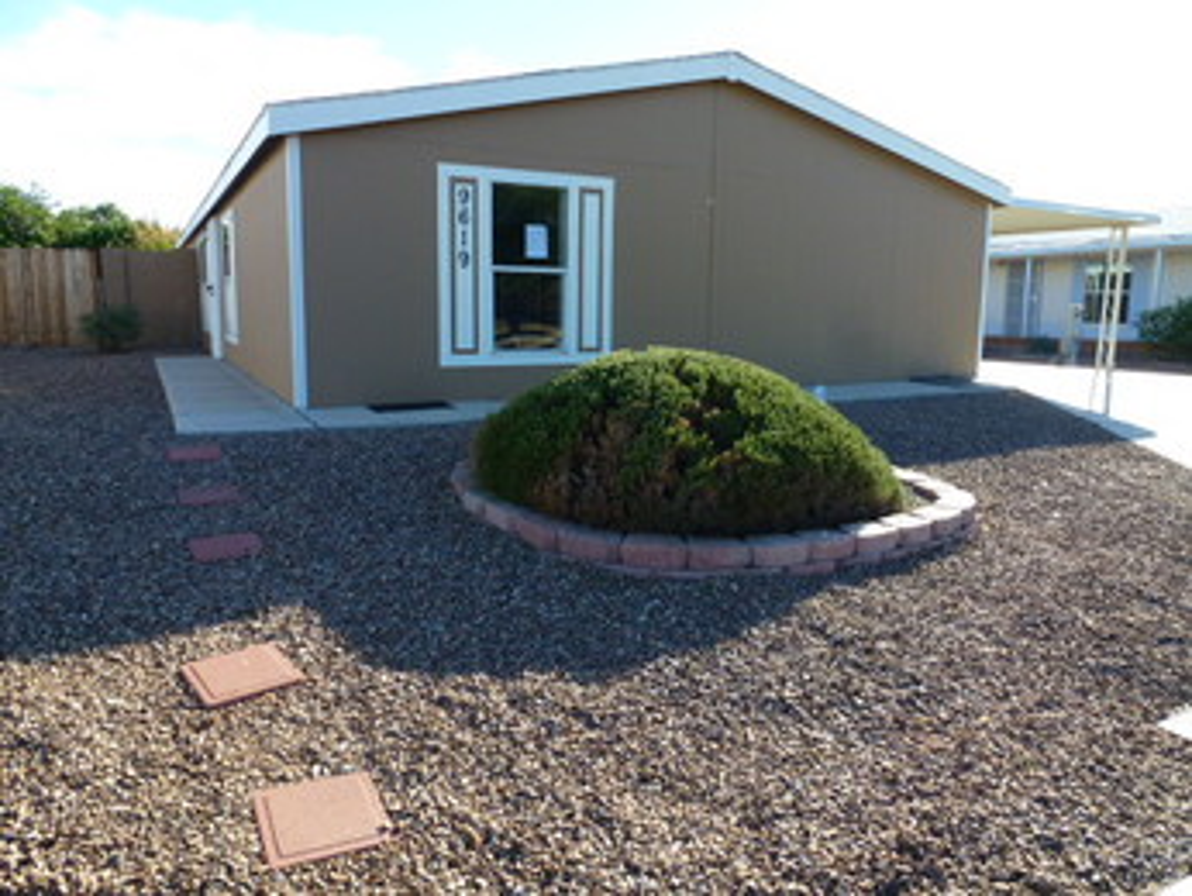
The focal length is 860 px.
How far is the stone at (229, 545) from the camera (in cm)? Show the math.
Opposite edges: (189, 551), (261, 541)
Real size ≈ 34.1 cm
Size in pixels = √((261 - 189)² + (551 - 541)²) = 73 px
Depth = focal length · real size / size in pixels = 860 · 34.1 / 73 = 401.7 cm
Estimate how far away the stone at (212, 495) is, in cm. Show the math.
Opposite edges: (178, 497), (238, 492)
Real size ≈ 33.2 cm
Size in pixels = √((238 - 178)² + (497 - 492)²) = 60 px
Depth = focal length · real size / size in pixels = 860 · 33.2 / 60 = 475.9 cm
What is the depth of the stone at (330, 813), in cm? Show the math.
Opposite edges: (258, 831), (382, 802)
Real size ≈ 33.9 cm
Size in pixels = √((382 - 258)² + (831 - 802)²) = 127 px
Depth = focal length · real size / size in pixels = 860 · 33.9 / 127 = 229.6 cm
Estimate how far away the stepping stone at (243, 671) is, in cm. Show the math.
Opposite edges: (190, 688), (291, 660)
Real size ≈ 36.3 cm
Size in pixels = √((291 - 190)² + (688 - 660)²) = 105 px
Depth = focal length · real size / size in pixels = 860 · 36.3 / 105 = 297.3 cm
